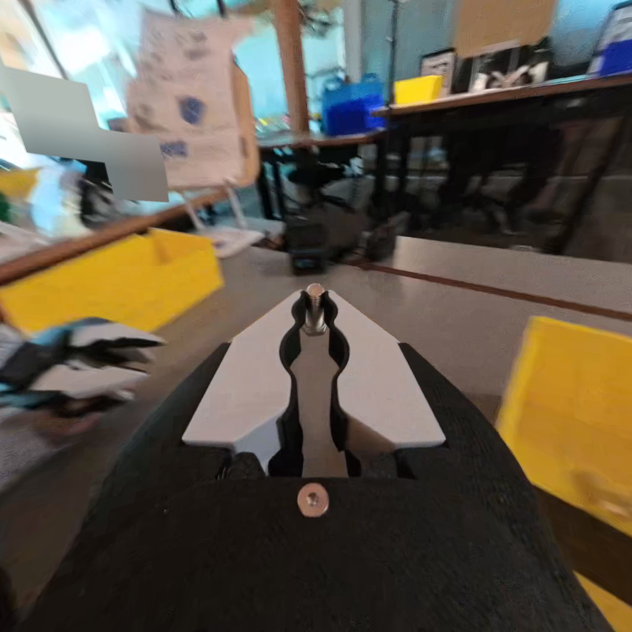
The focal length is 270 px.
What depth would a depth sensor at the camera report for point (x=231, y=160)?
(A) 1.36m
(B) 0.29m
(C) 0.63m
(D) 2.96m
(C)
How far is the silver bolt at (x=314, y=313) from where the picture was taken?
(A) 0.05m
(B) 0.08m
(C) 0.03m
(D) 0.14m
(D)
How far into the scene is point (x=398, y=404), counting from the camera?
(A) 0.11m
(B) 0.07m
(C) 0.05m
(D) 0.16m
(B)
